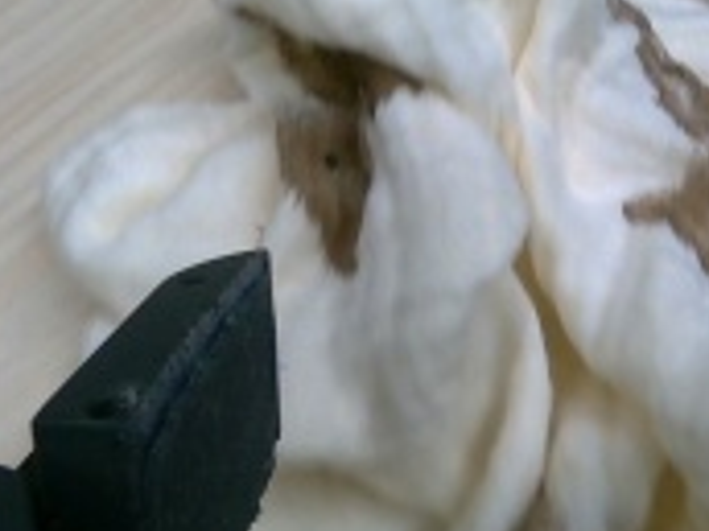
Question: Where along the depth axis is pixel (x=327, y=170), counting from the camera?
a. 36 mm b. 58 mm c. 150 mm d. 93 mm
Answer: c. 150 mm

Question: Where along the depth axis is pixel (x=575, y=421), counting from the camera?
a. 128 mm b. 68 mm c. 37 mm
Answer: a. 128 mm

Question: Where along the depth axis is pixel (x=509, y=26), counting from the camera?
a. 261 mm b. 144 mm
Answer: b. 144 mm

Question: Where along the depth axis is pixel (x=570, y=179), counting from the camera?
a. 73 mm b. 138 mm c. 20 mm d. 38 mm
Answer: b. 138 mm

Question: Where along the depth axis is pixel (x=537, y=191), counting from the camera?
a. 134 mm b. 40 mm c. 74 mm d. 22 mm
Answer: a. 134 mm

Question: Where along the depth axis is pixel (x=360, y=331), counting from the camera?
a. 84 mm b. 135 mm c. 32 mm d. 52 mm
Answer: b. 135 mm

